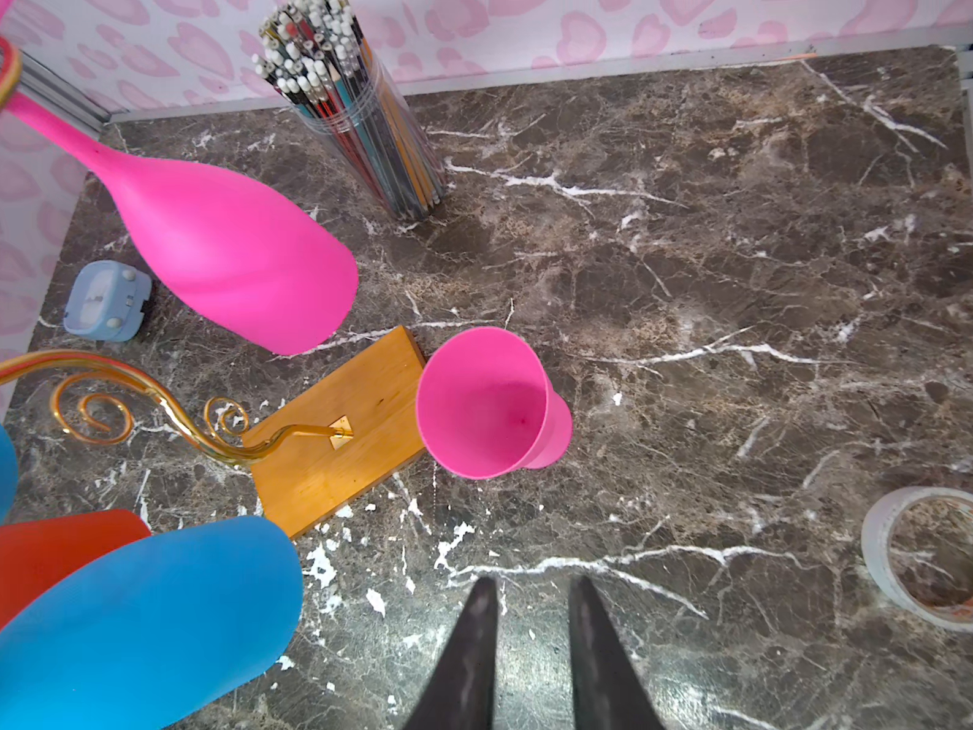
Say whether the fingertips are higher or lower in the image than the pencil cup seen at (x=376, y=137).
Lower.
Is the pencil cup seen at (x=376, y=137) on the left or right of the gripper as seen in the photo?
Left.
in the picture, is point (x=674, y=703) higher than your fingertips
No.
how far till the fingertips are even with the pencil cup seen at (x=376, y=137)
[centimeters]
36.2 cm.
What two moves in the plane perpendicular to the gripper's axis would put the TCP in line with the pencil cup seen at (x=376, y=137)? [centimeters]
Left: 13.5 cm, up: 9.2 cm.
